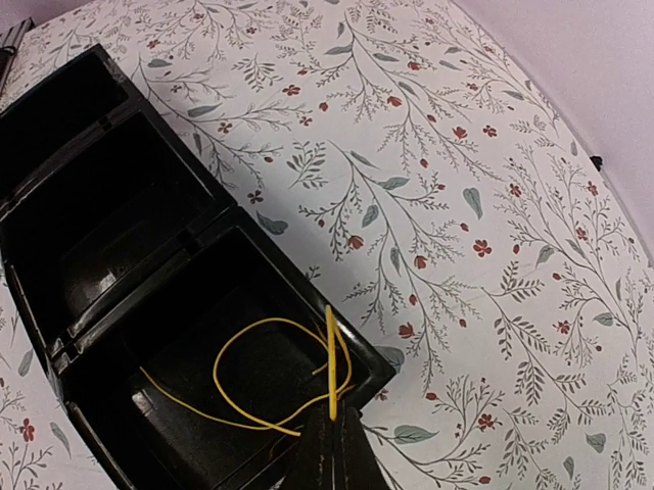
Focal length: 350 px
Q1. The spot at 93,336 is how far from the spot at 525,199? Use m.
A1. approx. 0.362 m

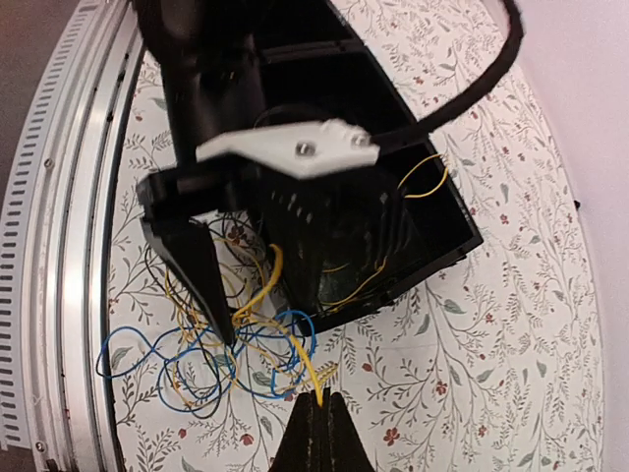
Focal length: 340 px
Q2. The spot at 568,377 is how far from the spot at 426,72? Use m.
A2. approx. 0.519 m

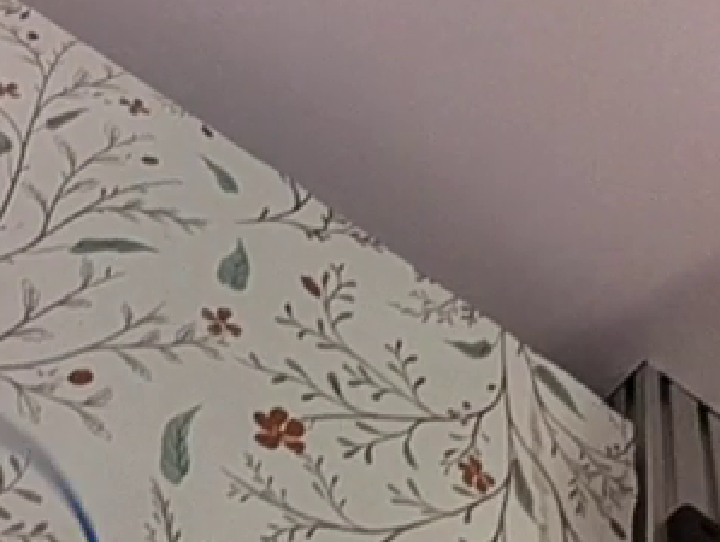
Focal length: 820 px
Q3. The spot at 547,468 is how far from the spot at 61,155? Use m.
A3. approx. 0.224 m

